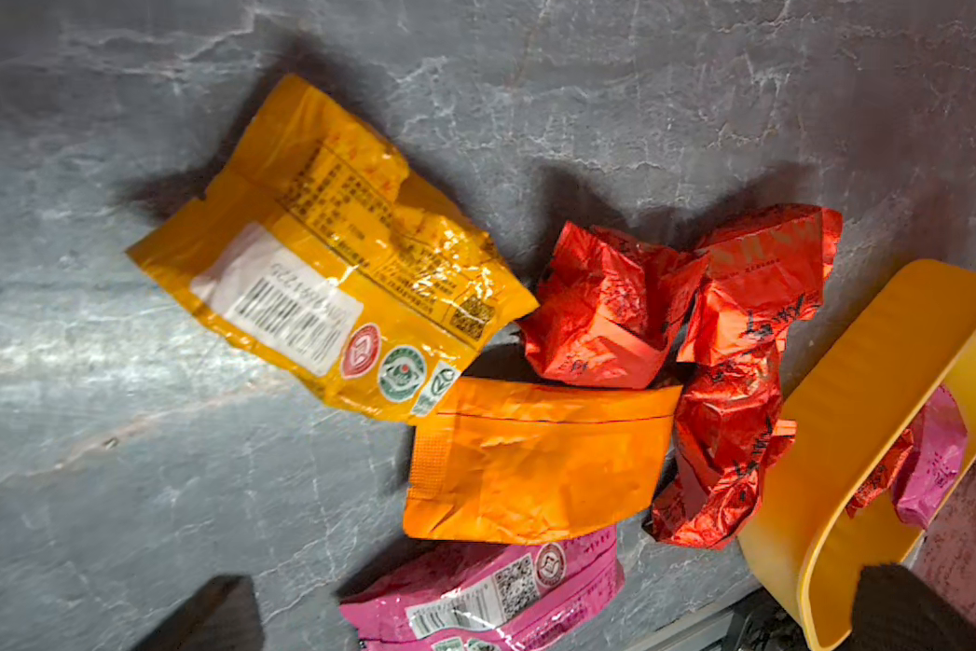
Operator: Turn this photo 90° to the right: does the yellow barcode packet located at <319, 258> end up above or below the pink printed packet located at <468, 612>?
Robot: above
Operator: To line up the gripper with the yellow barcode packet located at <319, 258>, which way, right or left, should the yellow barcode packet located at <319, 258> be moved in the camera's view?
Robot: right
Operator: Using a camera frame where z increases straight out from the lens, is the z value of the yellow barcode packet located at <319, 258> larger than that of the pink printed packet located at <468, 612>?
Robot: no
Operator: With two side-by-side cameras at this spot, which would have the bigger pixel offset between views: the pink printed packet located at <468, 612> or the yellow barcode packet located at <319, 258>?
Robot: the yellow barcode packet
